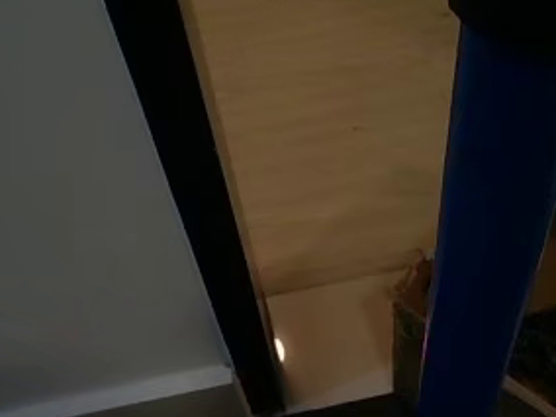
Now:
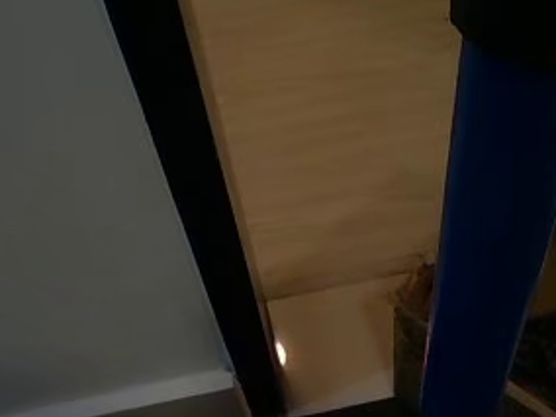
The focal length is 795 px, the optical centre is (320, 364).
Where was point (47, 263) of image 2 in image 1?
[46, 258]
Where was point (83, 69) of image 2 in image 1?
[81, 63]
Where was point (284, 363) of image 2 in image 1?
[283, 359]
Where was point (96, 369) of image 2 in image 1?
[95, 364]
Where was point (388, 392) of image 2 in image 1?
[387, 388]
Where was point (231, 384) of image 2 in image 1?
[230, 380]
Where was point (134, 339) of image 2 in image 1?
[132, 335]
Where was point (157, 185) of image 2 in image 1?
[156, 180]
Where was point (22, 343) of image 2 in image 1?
[21, 339]
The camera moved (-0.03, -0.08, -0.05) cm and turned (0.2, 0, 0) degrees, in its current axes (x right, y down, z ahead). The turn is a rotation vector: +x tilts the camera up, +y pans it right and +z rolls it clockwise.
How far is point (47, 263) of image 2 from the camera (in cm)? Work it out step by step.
Match in image 1: (46, 258)
Lens distortion: small
With the camera's turn undone = (46, 258) rotated by (-0.2, 0, 0) degrees = (46, 261)
Parallax in y = 261 - 263 = -2 px, too small to triangulate
Estimated depth: about 51.1 cm
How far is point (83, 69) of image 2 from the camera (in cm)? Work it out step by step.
Match in image 1: (81, 63)
Lens distortion: small
With the camera's turn undone = (81, 63) rotated by (-0.2, 0, 0) degrees = (81, 66)
Parallax in y = 66 - 69 = -3 px, too small to triangulate
Estimated depth: about 39.8 cm
